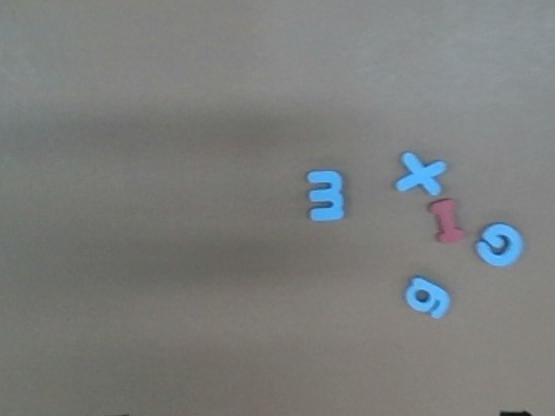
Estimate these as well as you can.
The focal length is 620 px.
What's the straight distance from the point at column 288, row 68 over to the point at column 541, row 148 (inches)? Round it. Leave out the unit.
8
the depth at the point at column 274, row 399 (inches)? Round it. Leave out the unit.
19
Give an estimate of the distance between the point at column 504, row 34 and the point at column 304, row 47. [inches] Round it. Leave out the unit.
6
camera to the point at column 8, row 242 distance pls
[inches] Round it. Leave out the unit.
19
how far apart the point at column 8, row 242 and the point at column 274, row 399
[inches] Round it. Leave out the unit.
9
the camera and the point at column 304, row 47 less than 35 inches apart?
yes
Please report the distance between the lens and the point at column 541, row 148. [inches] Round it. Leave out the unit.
17
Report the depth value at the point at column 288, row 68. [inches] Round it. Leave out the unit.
17
